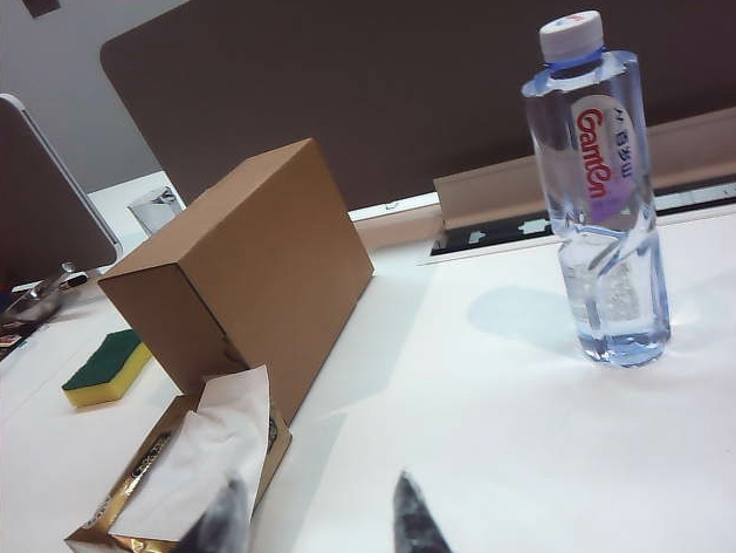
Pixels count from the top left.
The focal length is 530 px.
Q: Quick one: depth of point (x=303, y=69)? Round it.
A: It's 65 centimeters away.
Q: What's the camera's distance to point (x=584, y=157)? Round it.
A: Point (x=584, y=157) sits about 30 centimeters away.
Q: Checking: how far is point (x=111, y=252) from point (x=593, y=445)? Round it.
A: My estimate is 89 centimeters.
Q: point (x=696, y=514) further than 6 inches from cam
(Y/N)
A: Y.
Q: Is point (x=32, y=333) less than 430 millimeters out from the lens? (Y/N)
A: N.
